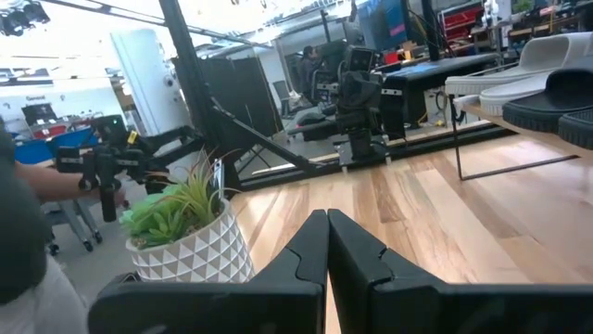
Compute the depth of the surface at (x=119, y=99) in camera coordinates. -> The surface at (x=119, y=99) sits about 439 cm away.
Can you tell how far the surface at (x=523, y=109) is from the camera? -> About 24 cm.
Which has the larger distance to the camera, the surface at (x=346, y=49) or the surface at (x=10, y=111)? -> It would be the surface at (x=10, y=111).
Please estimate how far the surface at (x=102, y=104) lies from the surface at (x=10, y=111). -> Approximately 98 cm.
